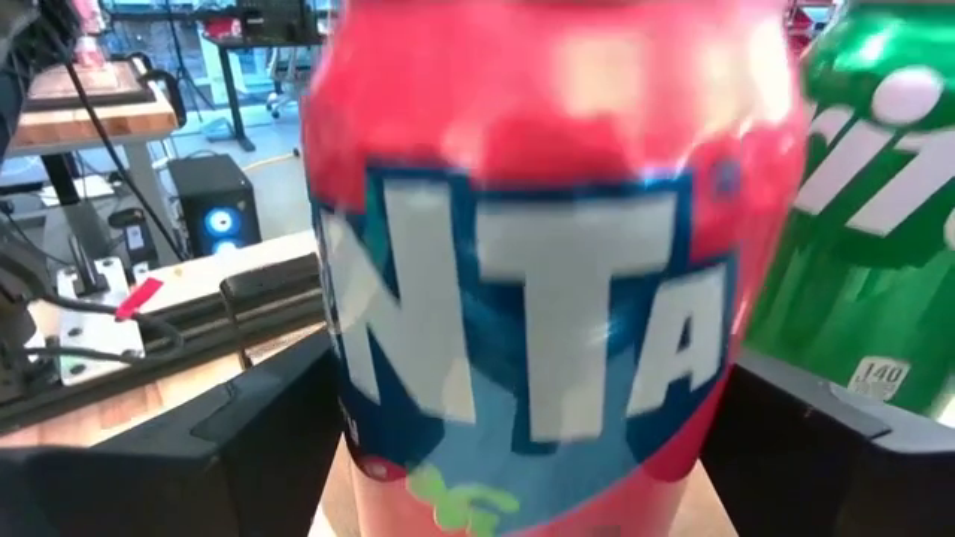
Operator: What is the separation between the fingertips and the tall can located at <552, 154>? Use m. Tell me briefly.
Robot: Close to 0.065 m.
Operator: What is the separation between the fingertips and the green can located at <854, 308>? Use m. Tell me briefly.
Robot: Close to 0.086 m.
